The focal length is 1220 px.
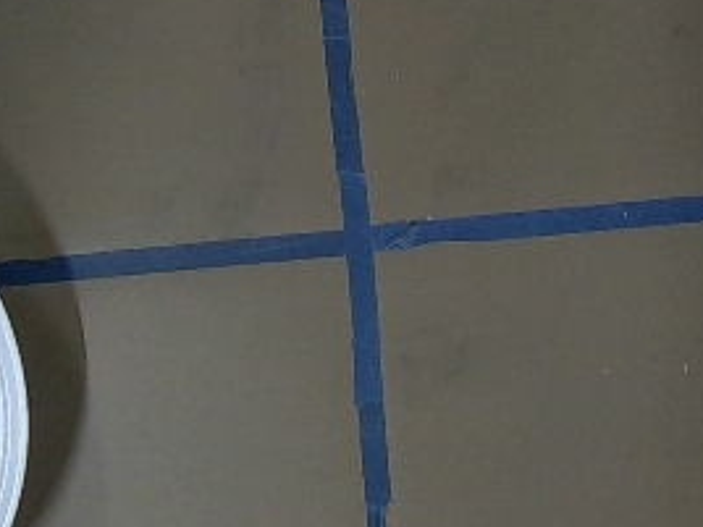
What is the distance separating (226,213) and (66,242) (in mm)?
63

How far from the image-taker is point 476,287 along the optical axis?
1.545ft

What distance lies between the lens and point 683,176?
47.0 centimetres

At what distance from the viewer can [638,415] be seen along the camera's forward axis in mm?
481

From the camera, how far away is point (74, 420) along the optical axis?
47.0 centimetres

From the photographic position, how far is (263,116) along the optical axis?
45.9 cm

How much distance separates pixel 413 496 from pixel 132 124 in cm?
18.0

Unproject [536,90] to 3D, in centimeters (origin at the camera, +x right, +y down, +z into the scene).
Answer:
(6.9, -6.5, 46.3)

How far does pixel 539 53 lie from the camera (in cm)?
46.1

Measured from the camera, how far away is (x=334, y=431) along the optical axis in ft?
1.561

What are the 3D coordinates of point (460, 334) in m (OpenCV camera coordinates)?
(0.041, 0.027, 0.473)

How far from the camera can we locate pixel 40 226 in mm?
460

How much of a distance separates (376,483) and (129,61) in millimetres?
188

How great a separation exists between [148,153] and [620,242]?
18.2cm

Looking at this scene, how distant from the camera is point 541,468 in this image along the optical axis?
0.481 meters

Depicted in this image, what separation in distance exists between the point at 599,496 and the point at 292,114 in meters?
0.189

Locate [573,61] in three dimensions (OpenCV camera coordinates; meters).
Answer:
(0.082, -0.076, 0.462)

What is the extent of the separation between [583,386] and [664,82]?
0.119m
